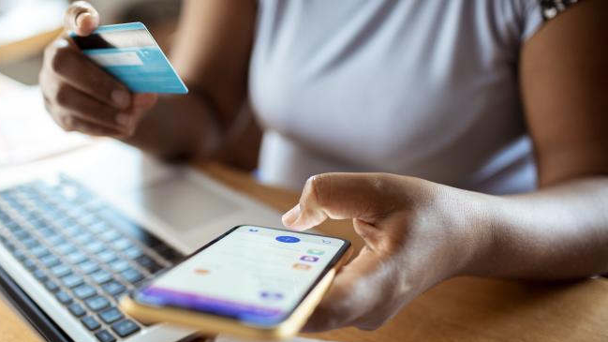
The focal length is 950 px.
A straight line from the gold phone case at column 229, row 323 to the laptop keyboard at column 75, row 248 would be 277 millimeters long.
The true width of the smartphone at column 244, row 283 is 62 millimeters.
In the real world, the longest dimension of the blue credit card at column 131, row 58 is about 97 millimeters.
